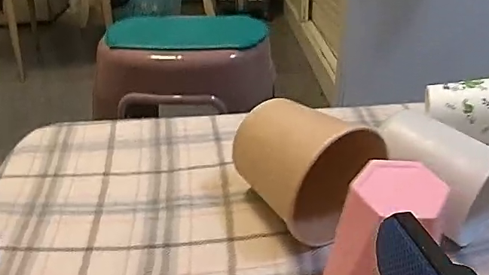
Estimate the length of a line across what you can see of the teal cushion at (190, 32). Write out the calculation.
True span ≈ 30.5 cm
Edge pixels: (105, 34), (267, 32)
Span in the image = √((267 − 105)² + (34 − 32)²) = 162 px
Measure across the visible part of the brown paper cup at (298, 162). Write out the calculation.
True span ≈ 7.1 cm
Edge pixels: (270, 207), (328, 116)
Span in the image = √((328 − 270)² + (207 − 116)²) = 108 px
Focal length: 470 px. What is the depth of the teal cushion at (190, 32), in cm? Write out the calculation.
Depth = focal length × true span / span in the image = 470 × 30.5 / 162 = 88.5 cm
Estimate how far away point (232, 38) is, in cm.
82.9
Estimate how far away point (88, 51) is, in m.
2.15
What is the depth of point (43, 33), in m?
2.44
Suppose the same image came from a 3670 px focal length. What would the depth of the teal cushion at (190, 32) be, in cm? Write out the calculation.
Depth = focal length × true span / span in the image = 3670 × 30.5 / 162 = 691.0 cm
